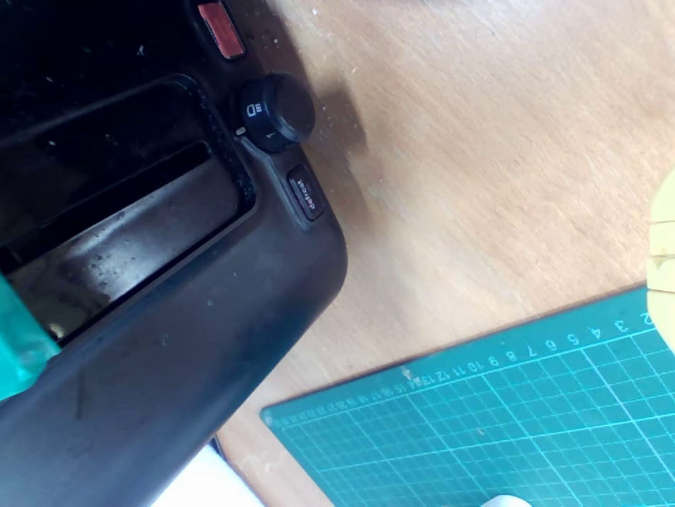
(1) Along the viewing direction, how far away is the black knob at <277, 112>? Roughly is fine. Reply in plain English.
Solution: 0.26m or so.
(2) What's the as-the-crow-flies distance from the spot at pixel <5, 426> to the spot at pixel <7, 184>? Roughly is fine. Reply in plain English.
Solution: It's about 0.08m.
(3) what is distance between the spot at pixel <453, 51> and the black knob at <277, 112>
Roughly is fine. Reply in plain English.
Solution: My estimate is 0.09m.
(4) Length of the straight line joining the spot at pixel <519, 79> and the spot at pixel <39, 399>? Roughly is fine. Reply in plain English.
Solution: It's about 0.24m.
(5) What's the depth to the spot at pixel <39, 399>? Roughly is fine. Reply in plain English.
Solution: The camera is 0.17m from the spot at pixel <39, 399>.
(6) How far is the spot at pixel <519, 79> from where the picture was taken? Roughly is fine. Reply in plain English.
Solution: Roughly 0.26m.
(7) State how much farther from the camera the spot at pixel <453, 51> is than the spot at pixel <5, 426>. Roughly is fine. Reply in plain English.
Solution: by 0.10m
